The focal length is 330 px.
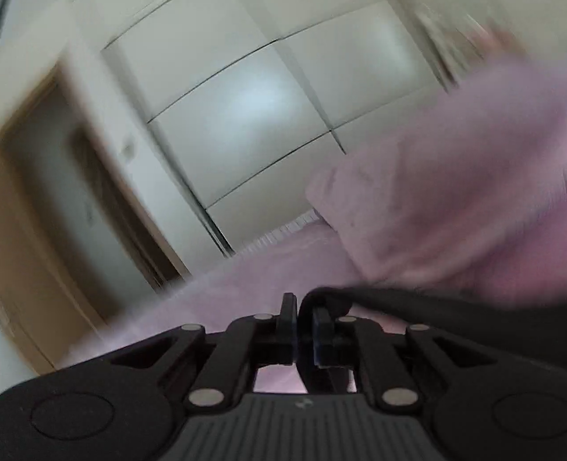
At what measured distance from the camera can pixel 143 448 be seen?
0.045 m

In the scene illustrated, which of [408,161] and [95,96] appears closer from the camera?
[408,161]

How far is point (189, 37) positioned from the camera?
5.107 ft

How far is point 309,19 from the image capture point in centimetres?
160.8

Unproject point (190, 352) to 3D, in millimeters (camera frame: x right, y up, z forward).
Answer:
(-25, -33, 84)

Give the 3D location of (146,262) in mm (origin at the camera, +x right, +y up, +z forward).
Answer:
(-897, -208, 2046)

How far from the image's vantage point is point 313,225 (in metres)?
0.532

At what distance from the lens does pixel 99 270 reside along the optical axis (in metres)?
2.041

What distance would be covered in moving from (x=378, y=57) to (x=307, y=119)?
59.2 cm

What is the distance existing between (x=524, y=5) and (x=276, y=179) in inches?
62.48

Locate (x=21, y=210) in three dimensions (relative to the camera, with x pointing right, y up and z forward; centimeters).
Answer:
(-165.4, 11.0, 160.2)

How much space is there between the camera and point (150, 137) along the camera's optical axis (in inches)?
66.22

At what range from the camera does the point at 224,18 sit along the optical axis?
1546 mm

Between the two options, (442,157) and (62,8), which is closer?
(442,157)

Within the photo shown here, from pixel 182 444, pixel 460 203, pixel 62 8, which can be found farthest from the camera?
pixel 62 8

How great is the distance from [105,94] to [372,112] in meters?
1.548

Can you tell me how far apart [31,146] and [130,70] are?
914mm

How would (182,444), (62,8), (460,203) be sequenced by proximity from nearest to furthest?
(182,444), (460,203), (62,8)

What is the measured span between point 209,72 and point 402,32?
119.4cm

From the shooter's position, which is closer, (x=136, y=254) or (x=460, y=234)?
(x=460, y=234)

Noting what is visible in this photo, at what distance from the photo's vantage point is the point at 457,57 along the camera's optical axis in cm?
149.2

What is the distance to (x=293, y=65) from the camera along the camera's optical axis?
5.523 ft

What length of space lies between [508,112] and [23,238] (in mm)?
2278
